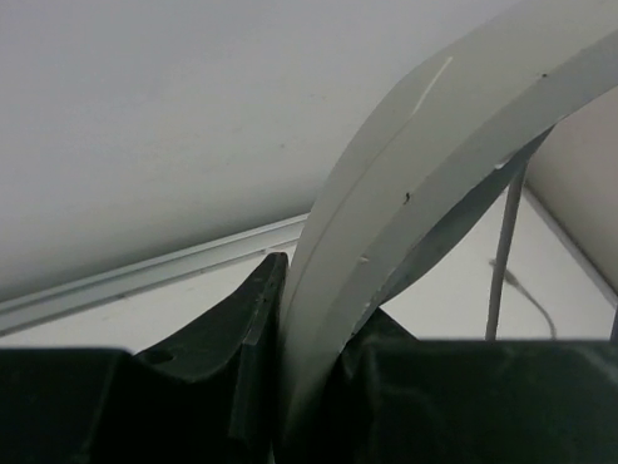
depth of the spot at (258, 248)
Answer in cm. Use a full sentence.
Looking through the camera, the spot at (258, 248) is about 75.7 cm away.

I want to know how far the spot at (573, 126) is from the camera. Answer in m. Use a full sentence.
Seen from the camera, the spot at (573, 126) lies at a depth of 0.814 m.

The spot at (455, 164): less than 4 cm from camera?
No.

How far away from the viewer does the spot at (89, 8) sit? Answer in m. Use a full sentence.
The spot at (89, 8) has a depth from the camera of 0.427 m.

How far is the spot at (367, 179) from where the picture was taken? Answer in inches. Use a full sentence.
Relative to the camera, the spot at (367, 179) sits at a depth of 3.1 in.

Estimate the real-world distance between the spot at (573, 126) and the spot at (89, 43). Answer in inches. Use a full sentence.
A straight line from the spot at (573, 126) to the spot at (89, 43) would be 29.6 in long.

